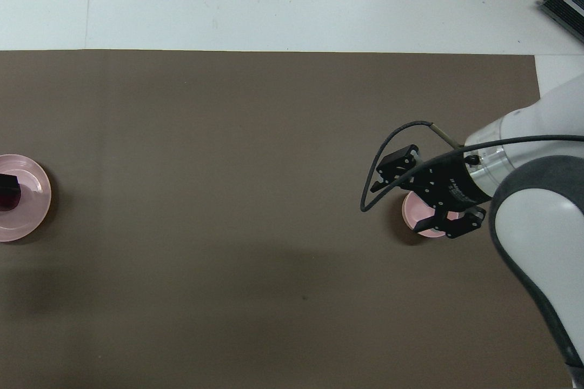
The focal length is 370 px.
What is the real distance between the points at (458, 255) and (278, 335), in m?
0.46
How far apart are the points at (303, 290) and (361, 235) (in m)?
0.19
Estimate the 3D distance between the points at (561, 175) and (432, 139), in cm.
57.9
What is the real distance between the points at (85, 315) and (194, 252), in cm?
27.9
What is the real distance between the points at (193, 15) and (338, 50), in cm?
38.0
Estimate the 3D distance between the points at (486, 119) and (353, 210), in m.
0.41
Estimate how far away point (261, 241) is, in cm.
86.4
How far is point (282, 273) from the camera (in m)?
0.86
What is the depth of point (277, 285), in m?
0.85
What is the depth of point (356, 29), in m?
0.95
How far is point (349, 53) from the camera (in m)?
0.94
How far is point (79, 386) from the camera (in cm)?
81.3
